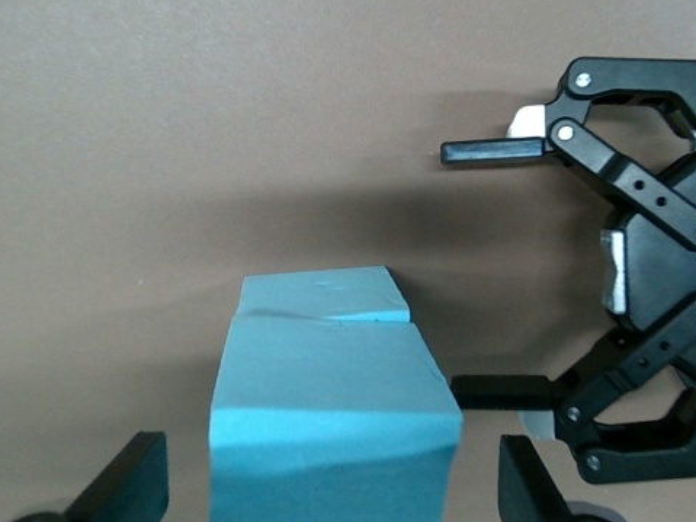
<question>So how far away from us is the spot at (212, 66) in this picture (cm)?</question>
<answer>22.6 centimetres, roughly.</answer>
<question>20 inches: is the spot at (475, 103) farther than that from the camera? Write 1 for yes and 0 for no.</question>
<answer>0</answer>
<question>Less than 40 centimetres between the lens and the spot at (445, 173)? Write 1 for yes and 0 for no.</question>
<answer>1</answer>
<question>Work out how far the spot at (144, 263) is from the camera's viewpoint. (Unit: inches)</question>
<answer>9.6 inches or so.</answer>
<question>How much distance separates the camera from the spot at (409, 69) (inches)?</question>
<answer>The spot at (409, 69) sits about 9.2 inches away.</answer>
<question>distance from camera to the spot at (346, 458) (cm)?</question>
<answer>It's about 13.2 centimetres away.</answer>
